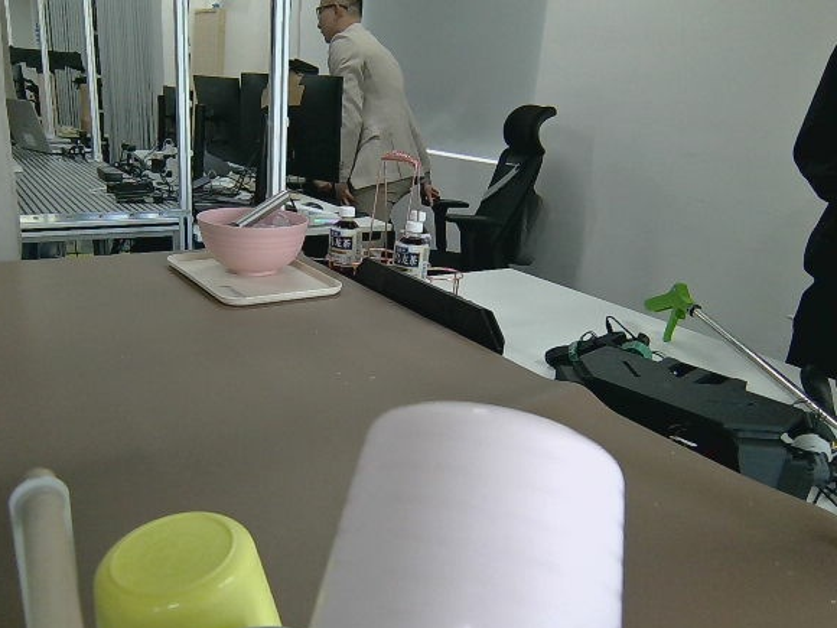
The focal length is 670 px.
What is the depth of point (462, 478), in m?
0.12
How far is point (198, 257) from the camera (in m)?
1.28
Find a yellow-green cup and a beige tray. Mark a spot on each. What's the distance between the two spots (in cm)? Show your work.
Yellow-green cup: pixel (181, 581), depth ≈ 22.9 cm
Beige tray: pixel (299, 280), depth ≈ 117.6 cm
Offset across the image ≈ 20.5 cm
Depth offset = 117.6 − 22.9 = 94.7 cm
Total distance = √(offset across the image² + depth offset²) = √(20.5² + 94.7²) = 96.9 cm
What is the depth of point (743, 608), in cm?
46.8
